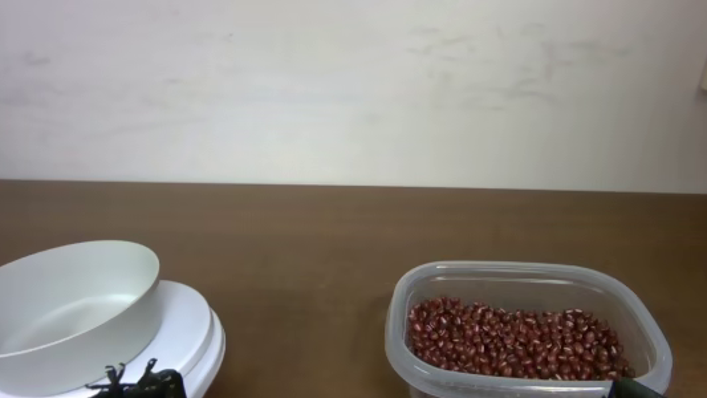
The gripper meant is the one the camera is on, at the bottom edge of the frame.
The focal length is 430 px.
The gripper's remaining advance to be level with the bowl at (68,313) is 19.1 centimetres.
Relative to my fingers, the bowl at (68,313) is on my left.
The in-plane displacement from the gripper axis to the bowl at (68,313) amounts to 24.7 centimetres left and 11.1 centimetres down.
